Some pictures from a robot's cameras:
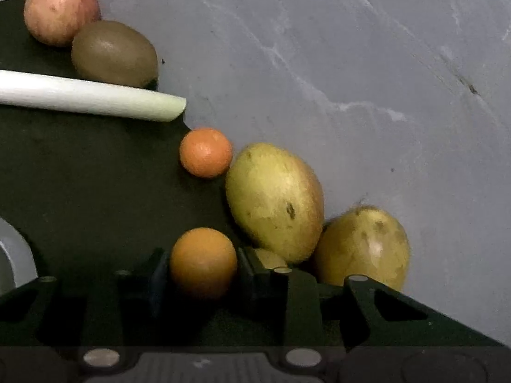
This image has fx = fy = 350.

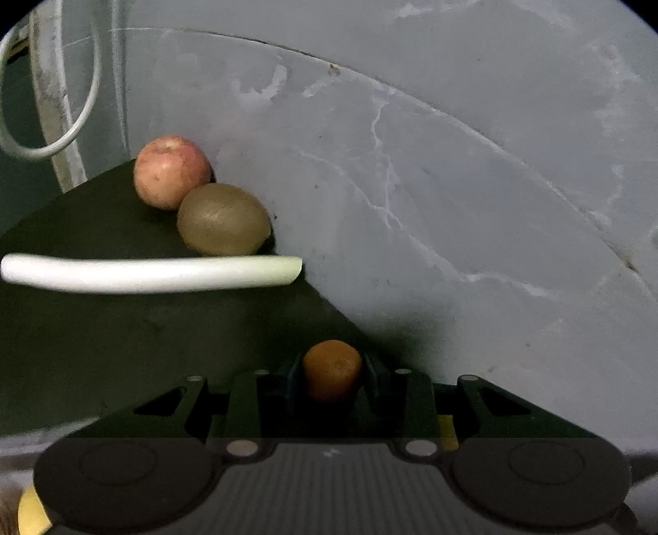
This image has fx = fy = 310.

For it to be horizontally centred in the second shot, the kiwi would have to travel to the right.
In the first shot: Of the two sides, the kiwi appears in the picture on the left.
